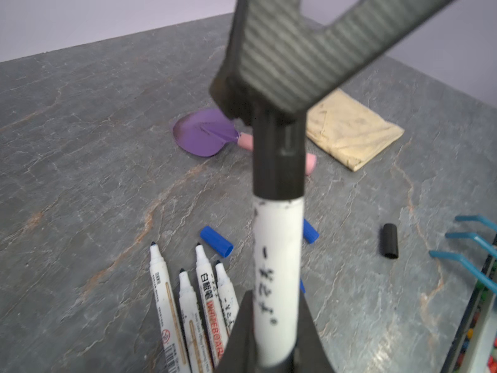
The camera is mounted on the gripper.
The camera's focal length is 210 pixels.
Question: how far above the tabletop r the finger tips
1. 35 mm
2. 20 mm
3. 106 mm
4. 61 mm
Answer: 3. 106 mm

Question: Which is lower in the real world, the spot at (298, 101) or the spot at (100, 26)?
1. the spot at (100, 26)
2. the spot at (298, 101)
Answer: 1. the spot at (100, 26)

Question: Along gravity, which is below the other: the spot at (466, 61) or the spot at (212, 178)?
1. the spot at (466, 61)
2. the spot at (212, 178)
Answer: 2. the spot at (212, 178)

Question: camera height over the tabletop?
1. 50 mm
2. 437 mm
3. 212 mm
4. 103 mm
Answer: 3. 212 mm

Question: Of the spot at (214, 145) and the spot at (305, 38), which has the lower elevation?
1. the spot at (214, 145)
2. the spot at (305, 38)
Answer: 1. the spot at (214, 145)

